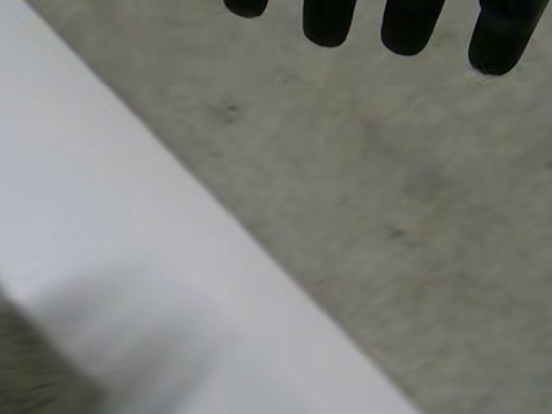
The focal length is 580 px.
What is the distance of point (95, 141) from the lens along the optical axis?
0.481 metres

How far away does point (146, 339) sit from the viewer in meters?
0.329

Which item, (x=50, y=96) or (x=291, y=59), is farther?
(x=291, y=59)

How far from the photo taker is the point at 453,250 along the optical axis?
0.565 meters

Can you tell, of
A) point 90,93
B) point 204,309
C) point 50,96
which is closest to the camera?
point 204,309

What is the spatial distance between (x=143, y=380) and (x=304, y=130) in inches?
13.12

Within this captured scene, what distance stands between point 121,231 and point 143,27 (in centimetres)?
27.3

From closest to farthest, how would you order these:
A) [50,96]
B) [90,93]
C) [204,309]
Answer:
1. [204,309]
2. [50,96]
3. [90,93]

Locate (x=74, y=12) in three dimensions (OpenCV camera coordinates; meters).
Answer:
(-0.209, -0.201, 0.599)

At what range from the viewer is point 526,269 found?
0.555 metres

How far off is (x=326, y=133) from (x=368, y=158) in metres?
0.046

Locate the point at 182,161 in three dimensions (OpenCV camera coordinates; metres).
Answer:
(-0.098, -0.046, 0.604)

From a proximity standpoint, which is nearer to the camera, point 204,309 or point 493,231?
point 204,309

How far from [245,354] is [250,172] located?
0.762ft

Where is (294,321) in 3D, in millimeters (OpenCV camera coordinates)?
(16, 103, 523)

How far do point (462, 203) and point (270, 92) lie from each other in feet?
0.682

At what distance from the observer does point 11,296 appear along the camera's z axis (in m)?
0.271

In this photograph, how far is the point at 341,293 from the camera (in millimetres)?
595

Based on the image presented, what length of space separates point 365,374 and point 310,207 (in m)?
0.170

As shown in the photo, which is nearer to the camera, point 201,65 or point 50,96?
point 50,96

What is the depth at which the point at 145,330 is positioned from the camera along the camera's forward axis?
0.334m

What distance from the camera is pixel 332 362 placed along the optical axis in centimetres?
51.9

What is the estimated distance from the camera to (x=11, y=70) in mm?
454
